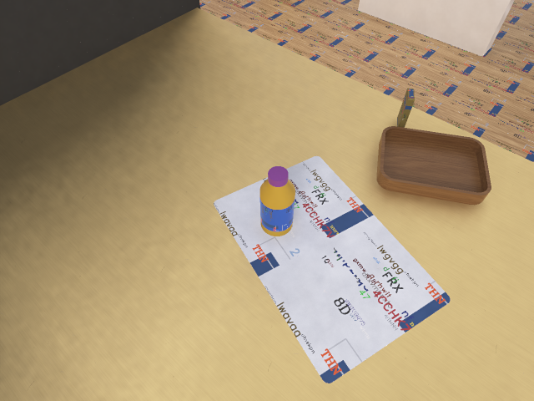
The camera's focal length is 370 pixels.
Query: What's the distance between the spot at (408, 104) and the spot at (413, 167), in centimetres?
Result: 12.7 centimetres
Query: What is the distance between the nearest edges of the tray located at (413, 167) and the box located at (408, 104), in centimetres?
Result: 2.3 centimetres
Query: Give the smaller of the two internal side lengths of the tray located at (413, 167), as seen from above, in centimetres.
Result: 13.7 centimetres
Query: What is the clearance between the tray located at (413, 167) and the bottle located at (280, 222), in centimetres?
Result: 18.4 centimetres
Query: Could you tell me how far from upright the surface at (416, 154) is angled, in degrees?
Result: 90 deg
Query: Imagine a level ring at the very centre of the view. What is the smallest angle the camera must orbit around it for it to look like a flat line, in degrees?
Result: 53 deg
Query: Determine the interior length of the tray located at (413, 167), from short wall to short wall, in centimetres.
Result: 18.2 centimetres
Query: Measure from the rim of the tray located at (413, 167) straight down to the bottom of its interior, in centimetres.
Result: 2.2 centimetres
